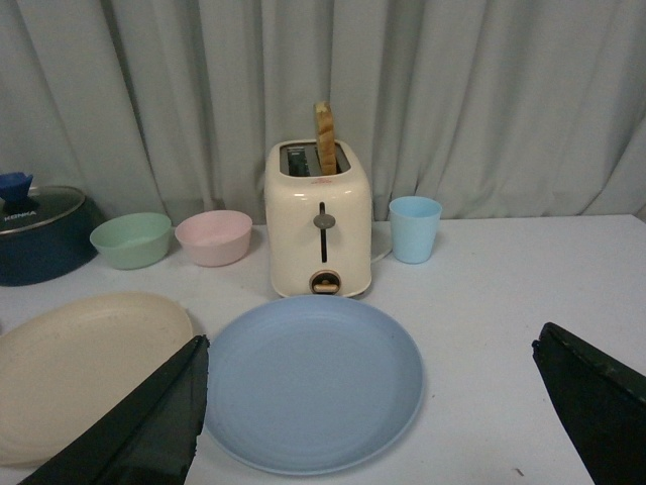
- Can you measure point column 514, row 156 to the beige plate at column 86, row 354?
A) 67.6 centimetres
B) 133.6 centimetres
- A
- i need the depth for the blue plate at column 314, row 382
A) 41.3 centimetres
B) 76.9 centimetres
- A
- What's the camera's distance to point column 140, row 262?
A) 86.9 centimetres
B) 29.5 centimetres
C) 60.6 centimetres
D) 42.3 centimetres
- C
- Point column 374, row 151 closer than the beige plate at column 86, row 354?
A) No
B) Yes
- A
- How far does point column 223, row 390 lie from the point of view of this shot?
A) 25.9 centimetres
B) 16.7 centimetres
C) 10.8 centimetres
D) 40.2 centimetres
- D
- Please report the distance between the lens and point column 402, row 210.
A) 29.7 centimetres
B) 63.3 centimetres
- B
